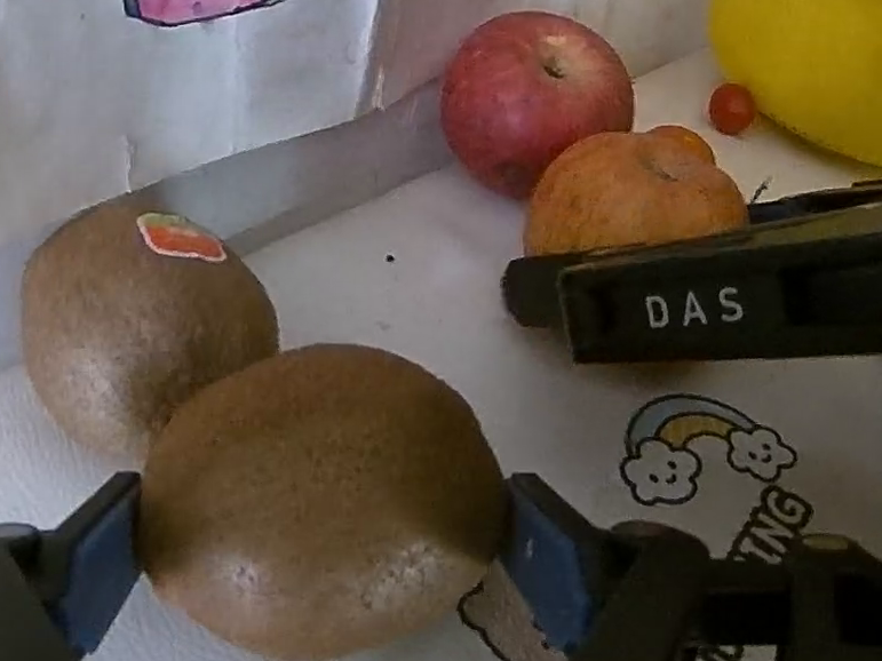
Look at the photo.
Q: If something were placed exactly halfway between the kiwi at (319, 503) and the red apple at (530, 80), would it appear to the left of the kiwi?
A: no
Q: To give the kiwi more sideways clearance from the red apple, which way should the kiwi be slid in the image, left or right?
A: left
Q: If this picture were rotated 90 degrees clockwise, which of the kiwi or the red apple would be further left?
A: the kiwi
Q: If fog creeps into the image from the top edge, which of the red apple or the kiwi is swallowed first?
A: the red apple
